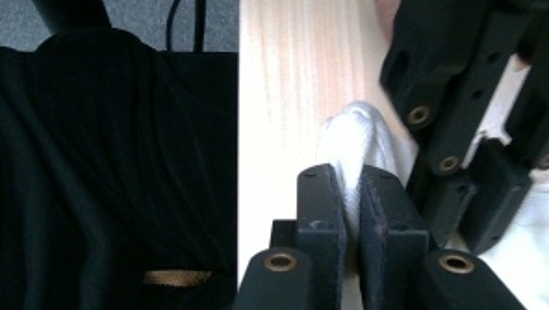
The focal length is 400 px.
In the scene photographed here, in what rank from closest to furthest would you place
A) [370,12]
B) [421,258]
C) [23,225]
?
[421,258] → [370,12] → [23,225]

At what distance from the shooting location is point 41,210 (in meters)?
0.232

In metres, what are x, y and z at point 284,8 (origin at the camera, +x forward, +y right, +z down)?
(0.208, 0.006, -0.075)

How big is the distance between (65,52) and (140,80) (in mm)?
60

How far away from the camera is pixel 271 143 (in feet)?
0.601

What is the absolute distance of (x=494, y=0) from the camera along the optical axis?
0.277ft

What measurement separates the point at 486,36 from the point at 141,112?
229 millimetres

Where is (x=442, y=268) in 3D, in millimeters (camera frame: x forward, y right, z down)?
(64, 28, 19)

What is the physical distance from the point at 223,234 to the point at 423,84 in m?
0.199

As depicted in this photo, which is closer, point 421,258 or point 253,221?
point 421,258

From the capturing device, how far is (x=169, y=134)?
269 mm

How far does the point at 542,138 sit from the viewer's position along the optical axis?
0.387ft

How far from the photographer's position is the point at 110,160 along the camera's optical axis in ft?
0.864

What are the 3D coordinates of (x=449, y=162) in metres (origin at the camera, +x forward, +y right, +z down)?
(0.119, 0.054, 0.002)

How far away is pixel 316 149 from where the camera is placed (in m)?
0.181

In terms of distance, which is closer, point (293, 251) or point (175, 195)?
point (293, 251)

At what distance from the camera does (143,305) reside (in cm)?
25.6

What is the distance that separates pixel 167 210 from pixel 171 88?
8.3 cm

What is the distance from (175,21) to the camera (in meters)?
0.948

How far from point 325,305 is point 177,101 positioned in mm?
225

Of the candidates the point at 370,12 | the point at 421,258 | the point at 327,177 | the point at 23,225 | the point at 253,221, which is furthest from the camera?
the point at 23,225

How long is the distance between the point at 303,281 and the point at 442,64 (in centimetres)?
6.2

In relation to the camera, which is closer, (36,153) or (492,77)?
(492,77)
